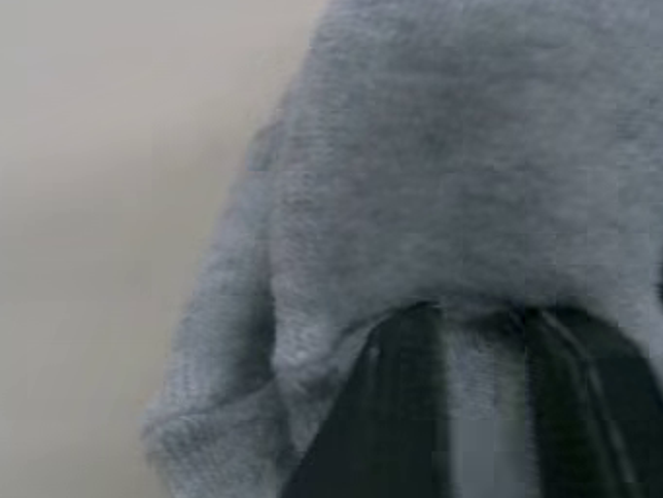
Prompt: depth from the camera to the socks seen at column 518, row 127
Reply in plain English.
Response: The socks seen at column 518, row 127 lie at roughly 8.3cm from the camera.

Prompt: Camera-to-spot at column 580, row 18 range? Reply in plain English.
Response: Measured from the camera, the spot at column 580, row 18 is 8.1cm away.

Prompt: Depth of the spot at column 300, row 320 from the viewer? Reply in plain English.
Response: The camera's distance to the spot at column 300, row 320 comes out to 9.1cm.

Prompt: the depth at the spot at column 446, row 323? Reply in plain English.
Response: Measured from the camera, the spot at column 446, row 323 is 9.0cm away.

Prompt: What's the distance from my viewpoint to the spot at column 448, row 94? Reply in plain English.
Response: The depth of the spot at column 448, row 94 is 8.3cm.

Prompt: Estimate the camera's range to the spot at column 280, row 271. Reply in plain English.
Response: The z-distance from the camera to the spot at column 280, row 271 is 9.2cm.

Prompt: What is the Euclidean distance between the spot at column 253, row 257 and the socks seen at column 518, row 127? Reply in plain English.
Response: Going straight from the spot at column 253, row 257 to the socks seen at column 518, row 127 covers 3.6cm.

